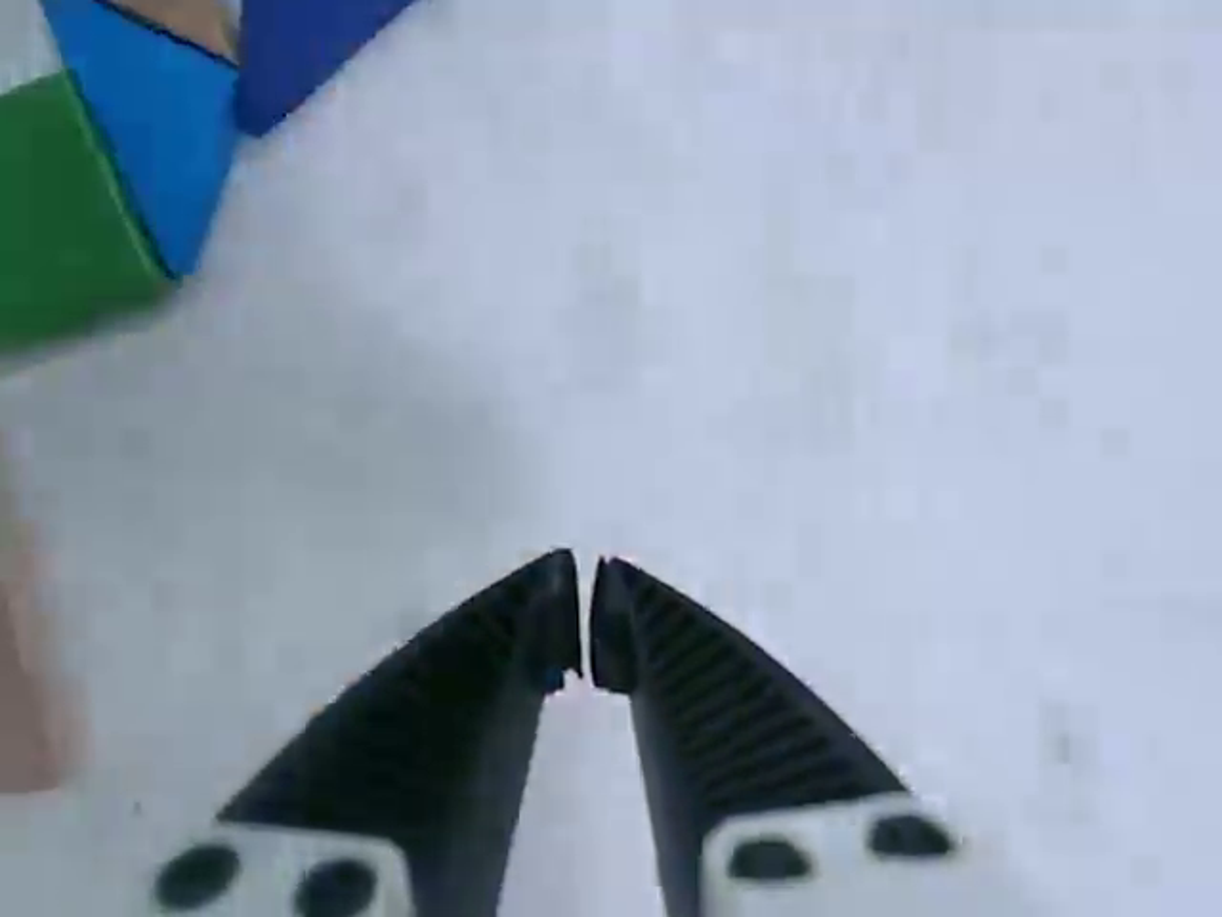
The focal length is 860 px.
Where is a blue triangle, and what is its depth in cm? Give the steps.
Location: (159, 96)
Edges: (107, 141), (236, 81)
Apparent span = √((236 - 107)² + (141 - 81)²) = 142 px
Real span ≈ 2.4 cm
Distance from the camera = focal length × real span / apparent span = 860 × 2.4 / 142 = 14.5 cm
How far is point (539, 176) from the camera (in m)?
0.14
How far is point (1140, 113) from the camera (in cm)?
14.2
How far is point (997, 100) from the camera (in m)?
0.14
